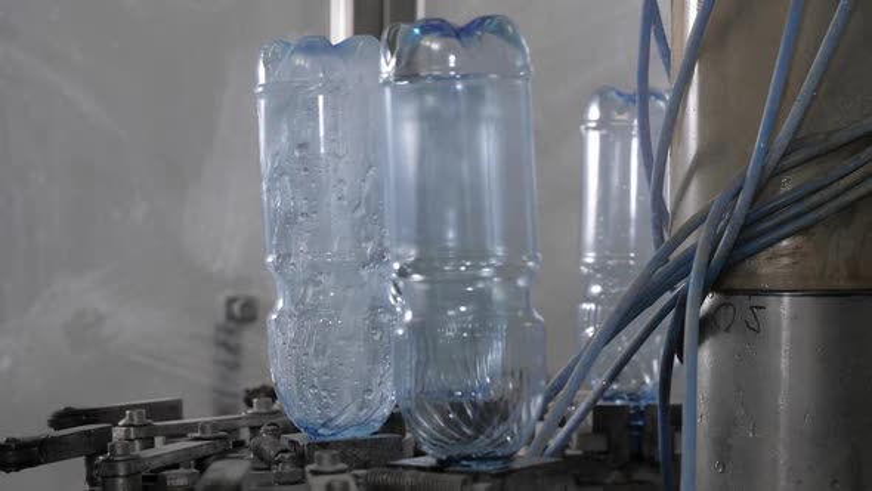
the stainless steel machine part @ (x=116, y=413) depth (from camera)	1245 mm
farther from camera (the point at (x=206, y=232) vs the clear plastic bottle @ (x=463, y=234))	the point at (x=206, y=232)
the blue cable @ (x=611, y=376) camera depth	1122 mm
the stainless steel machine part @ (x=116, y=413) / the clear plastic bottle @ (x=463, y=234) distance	339 mm
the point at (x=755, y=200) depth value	1011 mm
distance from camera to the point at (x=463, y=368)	1023 mm
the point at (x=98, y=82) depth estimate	1491 mm
